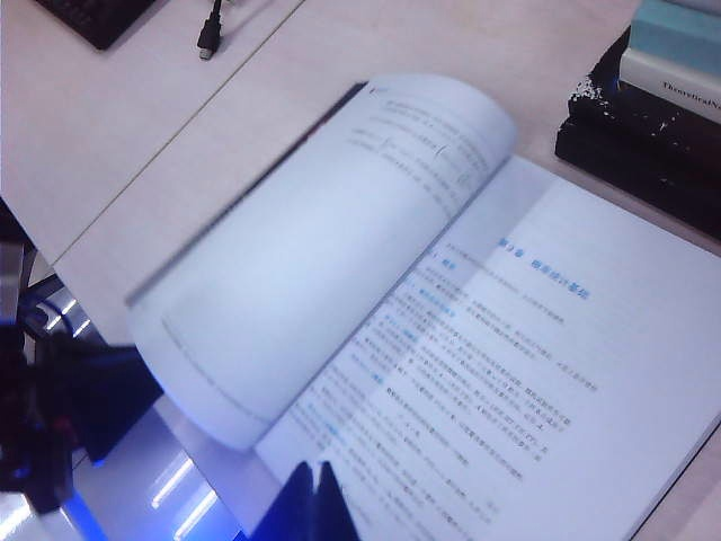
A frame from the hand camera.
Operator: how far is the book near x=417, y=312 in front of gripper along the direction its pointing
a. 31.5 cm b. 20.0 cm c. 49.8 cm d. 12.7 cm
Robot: b
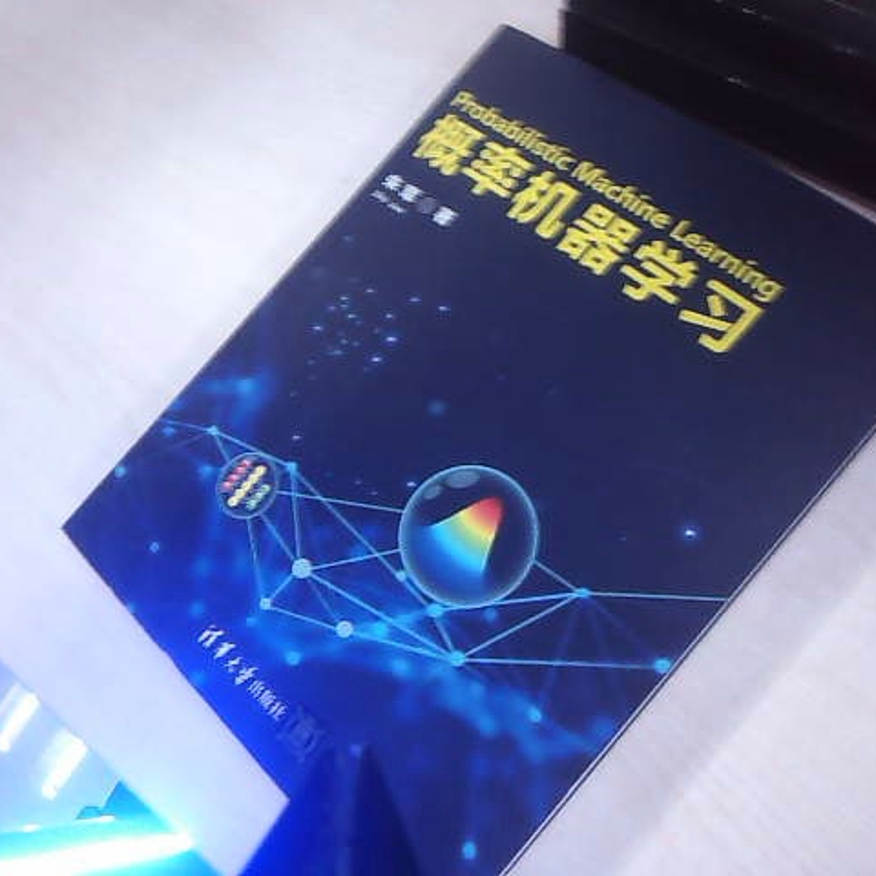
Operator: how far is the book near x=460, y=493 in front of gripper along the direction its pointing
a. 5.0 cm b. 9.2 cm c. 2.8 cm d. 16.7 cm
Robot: d
